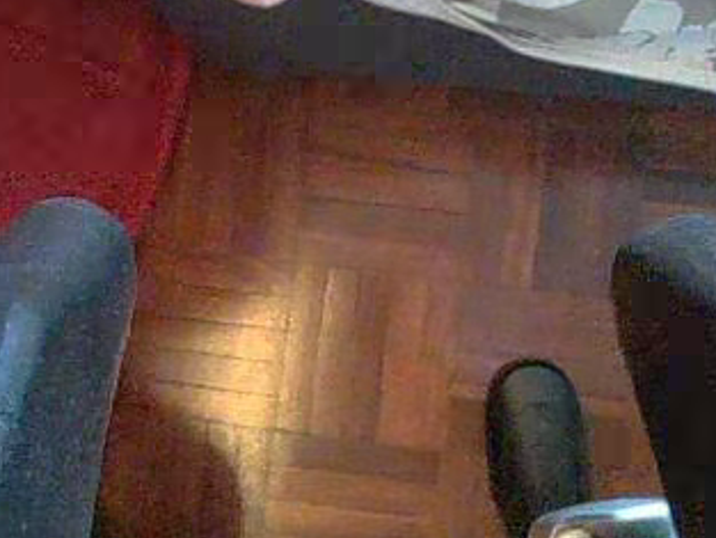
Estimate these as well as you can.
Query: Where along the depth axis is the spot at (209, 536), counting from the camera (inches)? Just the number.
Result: 27.3
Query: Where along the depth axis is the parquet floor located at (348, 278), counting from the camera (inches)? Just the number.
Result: 27.4
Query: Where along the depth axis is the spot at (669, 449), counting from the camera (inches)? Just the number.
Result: 3.8
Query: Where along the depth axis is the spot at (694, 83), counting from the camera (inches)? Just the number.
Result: 20.0
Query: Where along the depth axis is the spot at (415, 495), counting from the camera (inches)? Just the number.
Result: 27.2
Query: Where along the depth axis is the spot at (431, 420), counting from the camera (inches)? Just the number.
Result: 27.2
